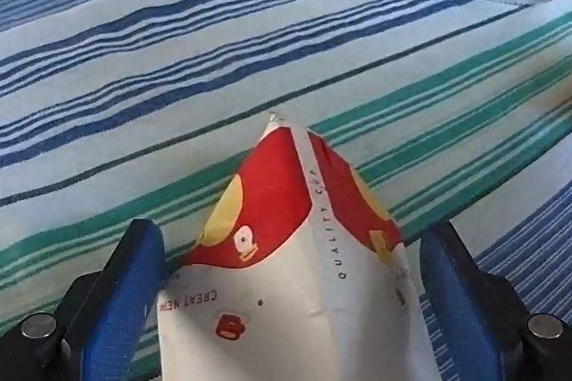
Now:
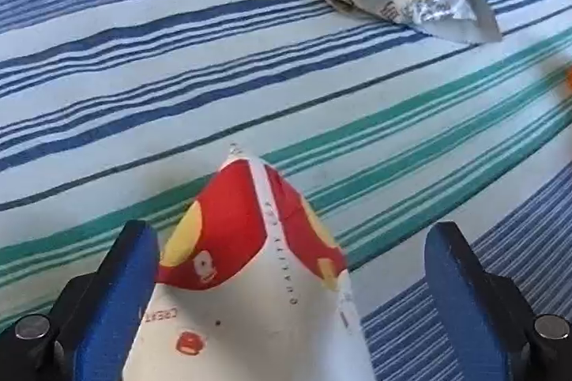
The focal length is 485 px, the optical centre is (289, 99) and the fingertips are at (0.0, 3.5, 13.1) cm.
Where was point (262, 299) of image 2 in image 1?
[307, 274]
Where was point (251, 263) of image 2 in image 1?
[295, 236]
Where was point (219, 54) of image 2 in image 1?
[257, 26]
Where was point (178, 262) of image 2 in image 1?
[218, 239]
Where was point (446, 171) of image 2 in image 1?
[500, 138]
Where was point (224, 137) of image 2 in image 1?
[266, 110]
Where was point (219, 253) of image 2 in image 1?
[260, 227]
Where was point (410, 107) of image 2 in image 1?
[459, 73]
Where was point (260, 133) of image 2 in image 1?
[303, 103]
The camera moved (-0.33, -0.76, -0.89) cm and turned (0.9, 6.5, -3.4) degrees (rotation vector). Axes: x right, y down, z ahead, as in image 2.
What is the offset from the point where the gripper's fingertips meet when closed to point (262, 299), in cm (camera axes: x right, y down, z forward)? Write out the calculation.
In image 1: (307, 274)
Lens distortion: too large to triangulate
Depth ≈ 10.7 cm
Right of the camera ≈ -0.6 cm
Down from the camera ≈ 4.7 cm
From the fingertips = (right, down, depth) - fingertips = (-0.6, 4.7, 10.7) - (0.0, 3.5, 13.1) = (-0.6, 1.2, -2.4) cm
Between the fingers? maybe
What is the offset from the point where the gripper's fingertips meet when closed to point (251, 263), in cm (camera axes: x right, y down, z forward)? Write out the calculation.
In image 1: (295, 236)
Lens distortion: too large to triangulate
Depth ≈ 11.1 cm
Right of the camera = (x - centre x) · depth / focal length = (251 - 289) · 11.1 / 485 = -0.9 cm
Down from the camera = (y - centre y) · depth / focal length = (263 - 99) · 11.1 / 485 = 3.8 cm
From the fingertips = (right, down, depth) - fingertips = (-0.9, 3.8, 11.1) - (0.0, 3.5, 13.1) = (-0.9, 0.3, -2.0) cm
Between the fingers? yes
